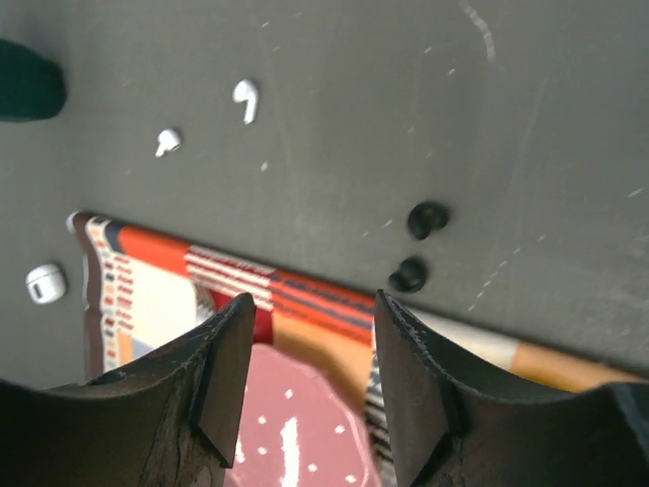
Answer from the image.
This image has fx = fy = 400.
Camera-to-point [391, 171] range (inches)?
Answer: 10.9
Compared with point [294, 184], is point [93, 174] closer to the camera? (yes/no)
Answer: No
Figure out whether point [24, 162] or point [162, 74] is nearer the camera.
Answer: point [162, 74]
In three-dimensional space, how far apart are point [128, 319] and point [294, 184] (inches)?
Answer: 10.4
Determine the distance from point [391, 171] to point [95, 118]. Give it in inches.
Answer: 12.8
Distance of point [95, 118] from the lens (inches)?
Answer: 16.1
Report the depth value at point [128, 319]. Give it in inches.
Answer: 17.3
